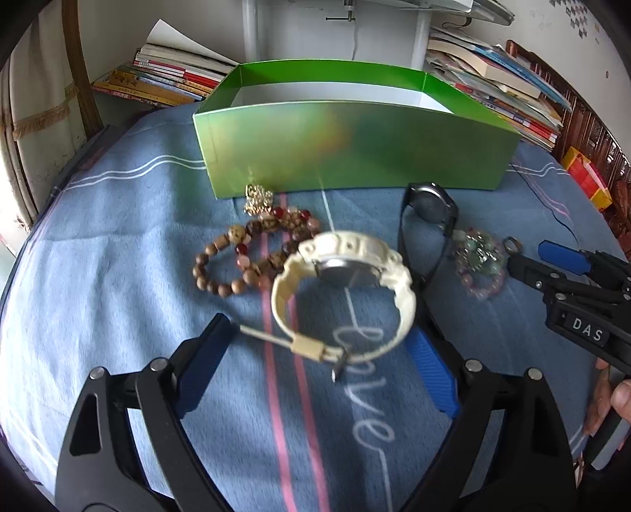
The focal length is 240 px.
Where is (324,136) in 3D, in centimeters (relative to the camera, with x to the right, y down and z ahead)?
(0.6, -7.4, 14.6)

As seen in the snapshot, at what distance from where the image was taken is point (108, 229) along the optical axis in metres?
0.157

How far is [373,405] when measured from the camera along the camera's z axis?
95 mm

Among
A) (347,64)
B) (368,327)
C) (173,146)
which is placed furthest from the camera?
(347,64)

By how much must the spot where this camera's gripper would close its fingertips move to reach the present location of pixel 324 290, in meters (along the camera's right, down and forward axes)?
(0.006, -0.012, 0.003)

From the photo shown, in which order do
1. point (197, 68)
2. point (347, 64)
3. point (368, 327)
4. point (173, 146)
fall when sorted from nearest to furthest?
point (368, 327) < point (173, 146) < point (347, 64) < point (197, 68)

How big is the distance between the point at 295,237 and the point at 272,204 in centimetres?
3.8

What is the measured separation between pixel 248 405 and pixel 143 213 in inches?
6.77

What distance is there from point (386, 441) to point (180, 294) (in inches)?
5.35

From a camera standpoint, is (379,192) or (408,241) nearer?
(408,241)

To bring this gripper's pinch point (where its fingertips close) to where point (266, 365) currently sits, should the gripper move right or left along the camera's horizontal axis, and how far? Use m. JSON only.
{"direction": "left", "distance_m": 0.023}

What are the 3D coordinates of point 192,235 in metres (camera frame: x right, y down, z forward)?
(-0.084, -0.010, 0.152)

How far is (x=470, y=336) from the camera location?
11.5 centimetres

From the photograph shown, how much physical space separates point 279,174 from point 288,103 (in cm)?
5.5

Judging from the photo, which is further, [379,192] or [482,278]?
[379,192]

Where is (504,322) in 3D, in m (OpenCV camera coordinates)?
(0.125, 0.048, 0.118)

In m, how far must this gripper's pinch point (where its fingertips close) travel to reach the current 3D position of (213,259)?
0.070

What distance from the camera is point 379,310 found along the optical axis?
12.6cm

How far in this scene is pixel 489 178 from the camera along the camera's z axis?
0.613 feet

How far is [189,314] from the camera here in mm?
119

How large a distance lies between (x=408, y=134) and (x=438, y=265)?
92mm

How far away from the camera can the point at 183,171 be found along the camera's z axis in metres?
0.197

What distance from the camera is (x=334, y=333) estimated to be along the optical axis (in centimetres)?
11.8

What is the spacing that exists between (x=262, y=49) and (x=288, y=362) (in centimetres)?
56.7

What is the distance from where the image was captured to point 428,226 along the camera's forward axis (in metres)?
0.166

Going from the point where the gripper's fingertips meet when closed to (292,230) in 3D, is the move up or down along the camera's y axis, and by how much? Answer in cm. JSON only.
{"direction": "up", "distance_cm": 4.7}

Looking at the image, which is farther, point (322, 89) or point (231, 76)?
point (322, 89)
